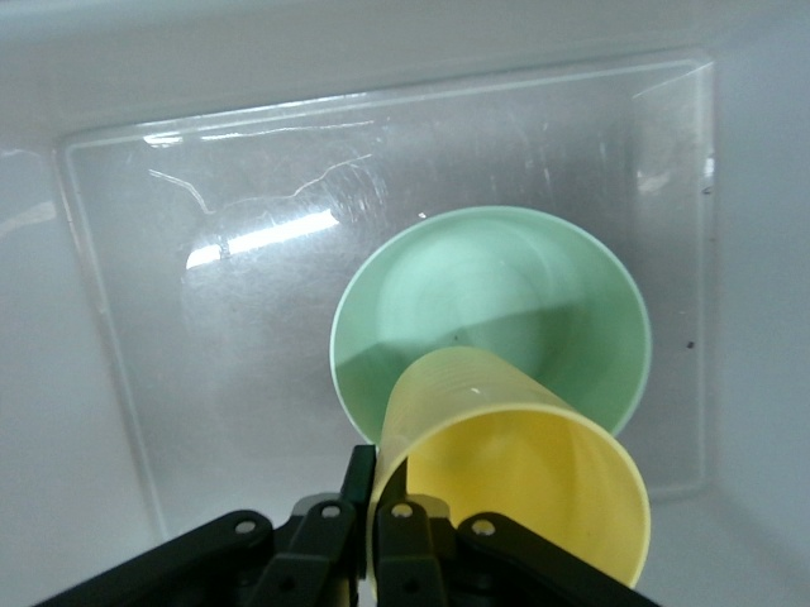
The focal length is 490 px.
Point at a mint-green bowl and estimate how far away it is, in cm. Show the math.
Pixel: (510, 281)
Endpoints: (333, 327), (647, 316)
Span in the image = sqrt((647 - 333)^2 + (327 - 316)^2) = 314 px
Physical span: about 13.9 cm
Depth = focal length * physical span / span in the image = 490 * 13.9 / 314 = 21.7 cm
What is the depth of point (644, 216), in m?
0.226
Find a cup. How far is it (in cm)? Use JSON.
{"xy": [490, 443], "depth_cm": 19.8}
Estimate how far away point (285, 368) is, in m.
0.241
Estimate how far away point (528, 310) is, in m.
0.234
